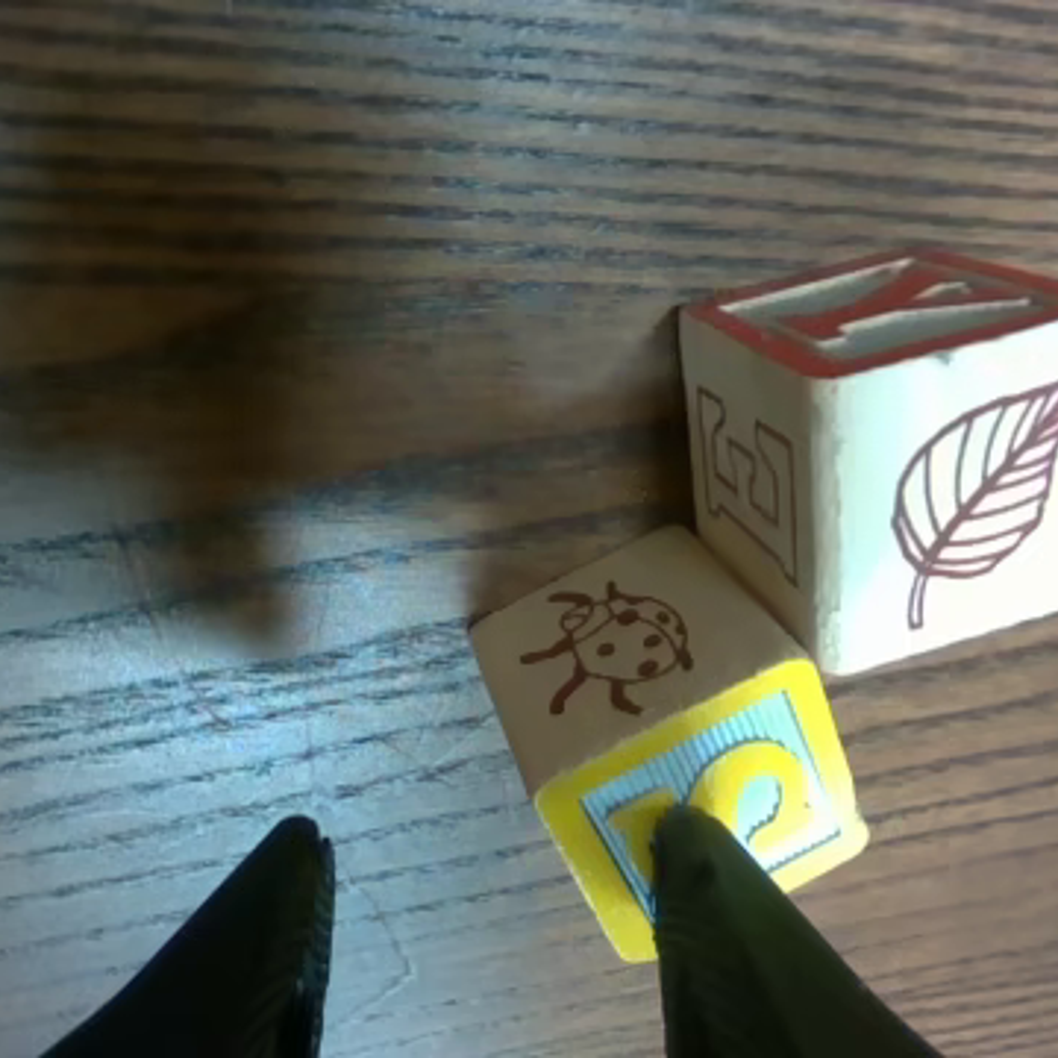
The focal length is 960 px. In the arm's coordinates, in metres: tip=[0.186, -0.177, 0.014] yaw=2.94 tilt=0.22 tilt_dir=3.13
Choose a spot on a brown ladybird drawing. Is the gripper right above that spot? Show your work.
Brown ladybird drawing: at (627, 633)
Going straight down, the gripper lands at: (429, 717)
Gap right in the image ≈ 0.019 m
Gap up in the image ≈ 0.018 m
Image right, in the arm's axes = (cos(yaw), sin(yaw)) = (cos(2.94), sin(2.94)) = (-0.980, 0.200)
Image up, in the arm's axes = (-sin(yaw), cos(yaw)) = (-0.200, -0.980)
Move = gap right * image right + gap up * image up = 0.019 * (-0.980, 0.200) + 0.018 * (-0.200, -0.980) = (-0.022, -0.014) m
New position = tip + move = (0.186, -0.177) + (-0.022, -0.014) = (0.164, -0.191) m
Length of the move = sqrt((-0.022)^2 + (-0.014)^2) = 0.026 m
Lined up (within 0.02 m)? 0.026 >= 0.02, so no
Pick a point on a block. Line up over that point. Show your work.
Block: at (900, 377)
Going straight down, the gripper lands at: (429, 717)
Gap right in the image ≈ 0.034 m
Gap up in the image ≈ 0.050 m
Image right, in the arm's axes = (cos(yaw), sin(yaw)) = (cos(2.94), sin(2.94)) = (-0.980, 0.200)
Image up, in the arm's axes = (-sin(yaw), cos(yaw)) = (-0.200, -0.980)
Move = gap right * image right + gap up * image up = 0.034 * (-0.980, 0.200) + 0.050 * (-0.200, -0.980) = (-0.043, -0.042) m
New position = tip + move = (0.186, -0.177) + (-0.043, -0.042) = (0.143, -0.219) m
Length of the move = sqrt((-0.043)^2 + (-0.042)^2) = 0.060 m
Lined up before moving (within 0.02 m)? 0.060 >= 0.02, so no
